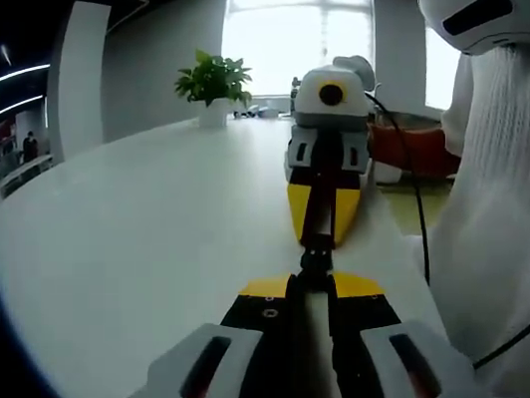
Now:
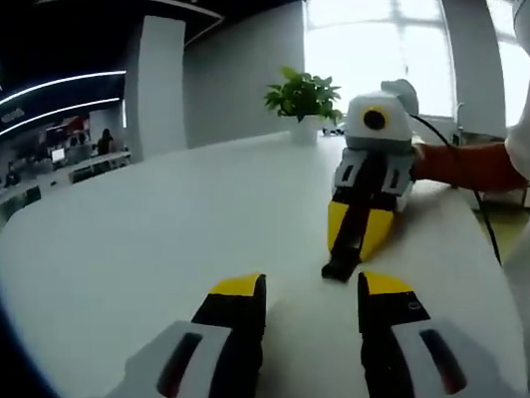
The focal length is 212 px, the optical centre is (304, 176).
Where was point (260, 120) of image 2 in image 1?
[176, 107]
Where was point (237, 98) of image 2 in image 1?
[154, 85]
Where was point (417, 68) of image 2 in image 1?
[337, 50]
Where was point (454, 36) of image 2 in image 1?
[379, 21]
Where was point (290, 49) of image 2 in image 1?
[209, 32]
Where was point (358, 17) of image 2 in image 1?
[282, 0]
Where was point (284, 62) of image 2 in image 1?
[202, 46]
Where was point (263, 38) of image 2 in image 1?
[184, 22]
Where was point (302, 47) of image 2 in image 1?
[221, 30]
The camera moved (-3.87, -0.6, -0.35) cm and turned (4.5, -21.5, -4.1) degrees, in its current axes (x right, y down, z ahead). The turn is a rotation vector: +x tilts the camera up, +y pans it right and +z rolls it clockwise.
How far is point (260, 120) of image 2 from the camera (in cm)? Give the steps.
Match in image 1: (176, 107)
Lens distortion: too large to triangulate
Depth by eye ≈ 276.4 cm
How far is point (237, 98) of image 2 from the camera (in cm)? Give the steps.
Match in image 1: (154, 85)
Lens distortion: too large to triangulate
Depth by eye ≈ 282.3 cm
